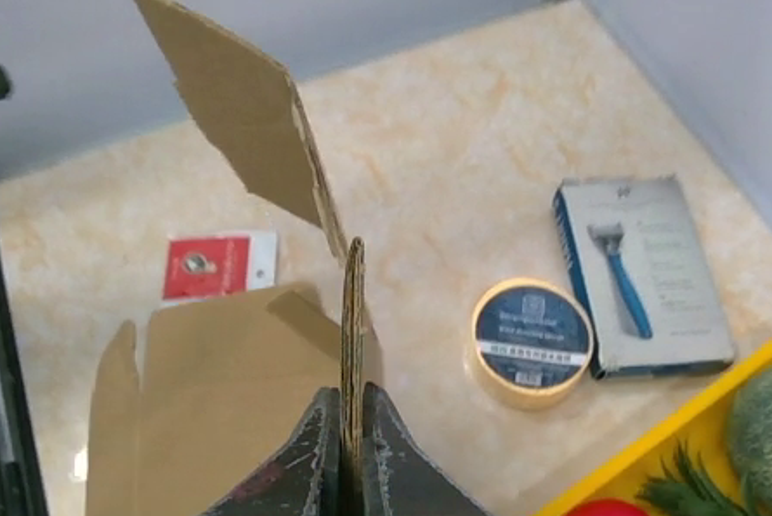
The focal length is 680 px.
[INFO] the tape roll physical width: 10.1 centimeters
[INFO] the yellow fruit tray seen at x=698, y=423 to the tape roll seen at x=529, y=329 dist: 14.8 centimeters
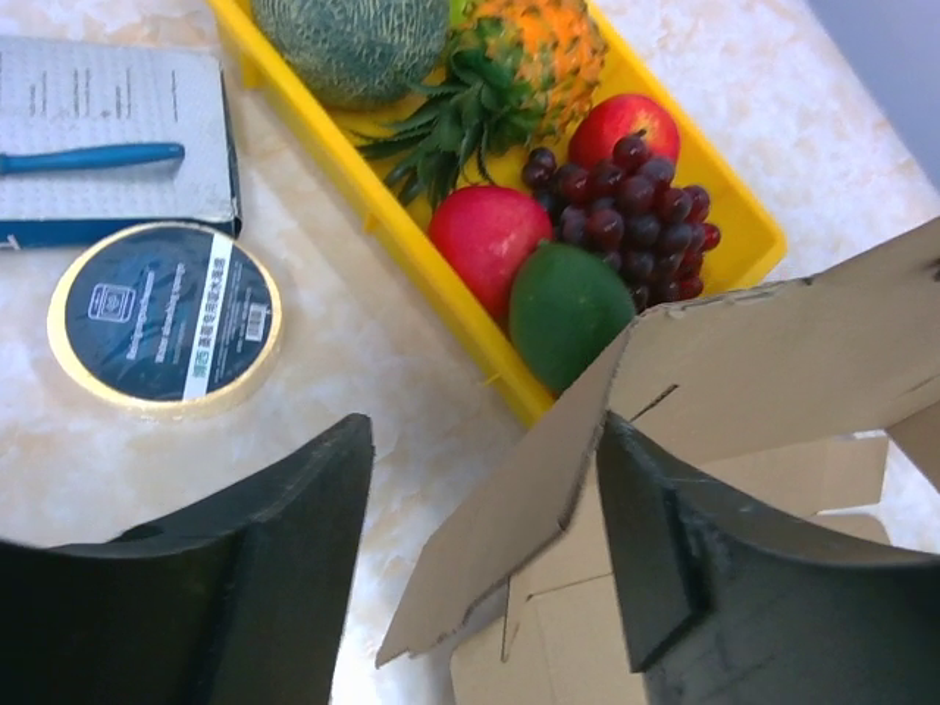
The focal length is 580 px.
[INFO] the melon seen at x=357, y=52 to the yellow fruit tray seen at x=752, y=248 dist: 30.3 centimeters
